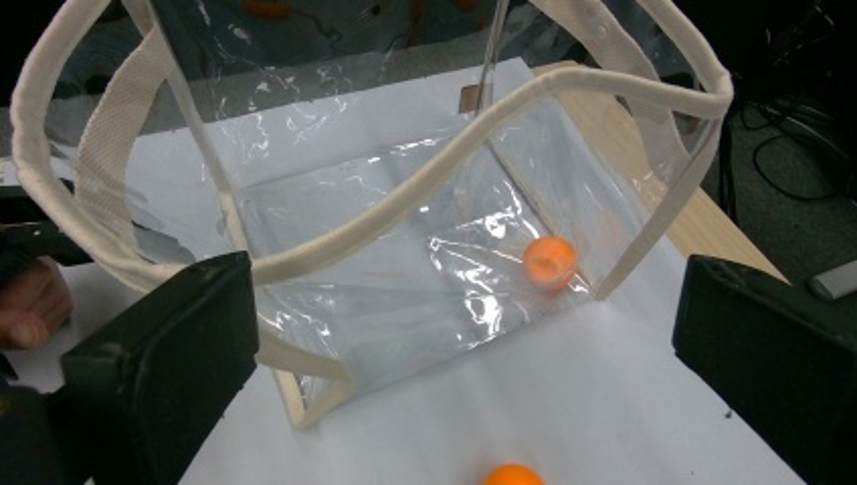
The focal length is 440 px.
1. In the real world, how wide is the orange printed ping-pong ball seen at column 548, row 253?
I'd say 3.6cm.
2. Please report the distance between the lens and the orange printed ping-pong ball seen at column 548, row 253.
Around 31.9cm.
